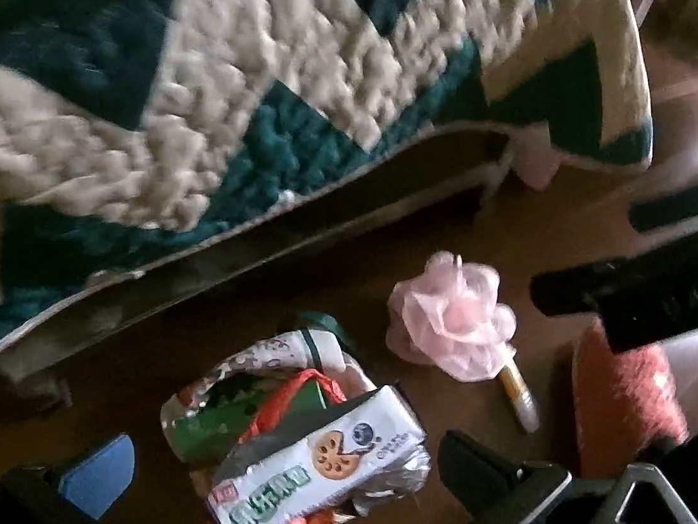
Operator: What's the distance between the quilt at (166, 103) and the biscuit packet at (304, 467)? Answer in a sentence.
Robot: From the quilt at (166, 103) to the biscuit packet at (304, 467) it is 26.8cm.
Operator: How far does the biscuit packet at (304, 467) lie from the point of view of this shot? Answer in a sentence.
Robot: The biscuit packet at (304, 467) appears at a camera distance of 35.0cm.
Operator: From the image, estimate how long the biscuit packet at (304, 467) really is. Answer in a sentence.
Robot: A ruler laid along the biscuit packet at (304, 467) would read about 17.6cm.
